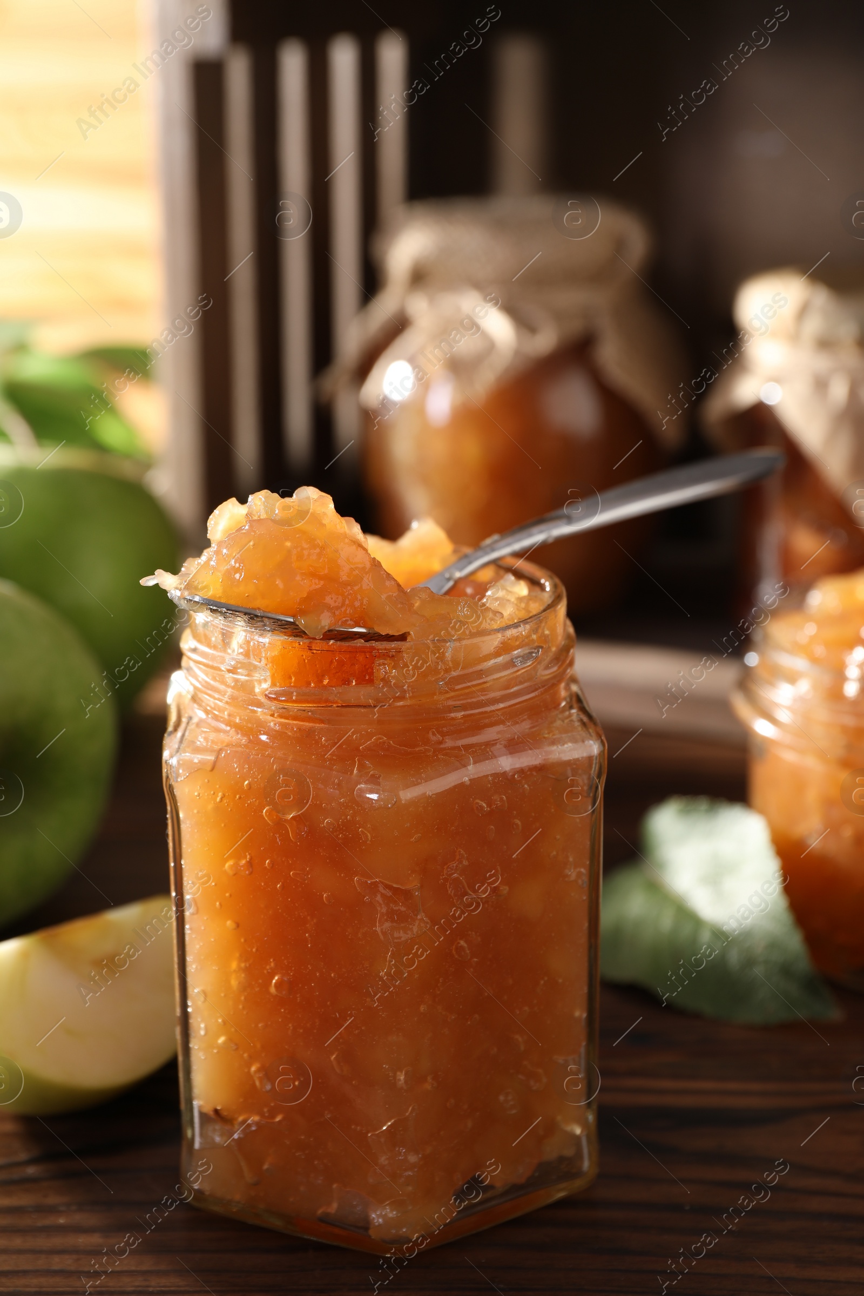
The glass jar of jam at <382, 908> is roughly 6.8 centimetres across.
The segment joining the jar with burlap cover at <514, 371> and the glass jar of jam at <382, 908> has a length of 25.1 centimetres.
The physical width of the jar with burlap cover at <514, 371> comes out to 9.4 centimetres.
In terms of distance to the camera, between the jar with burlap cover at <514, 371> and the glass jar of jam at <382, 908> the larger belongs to the jar with burlap cover.
